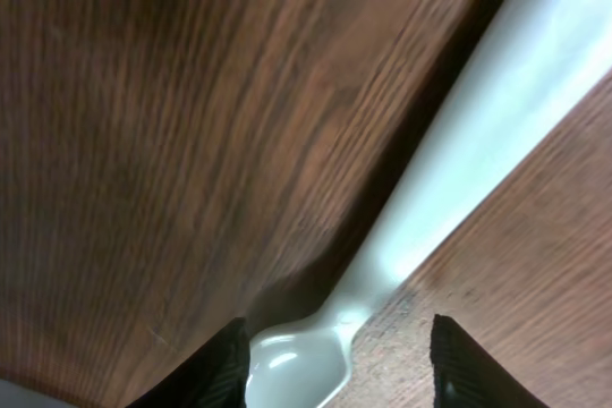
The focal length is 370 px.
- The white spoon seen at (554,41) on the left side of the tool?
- no
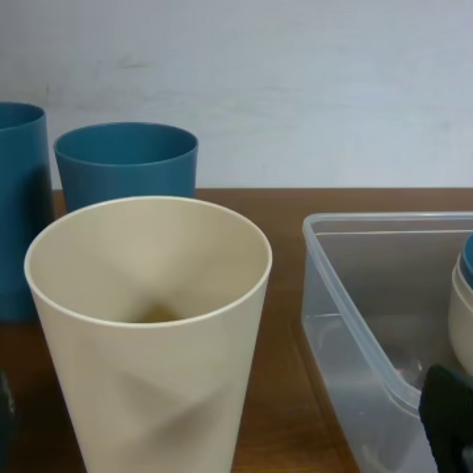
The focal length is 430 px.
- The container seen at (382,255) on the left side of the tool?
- no
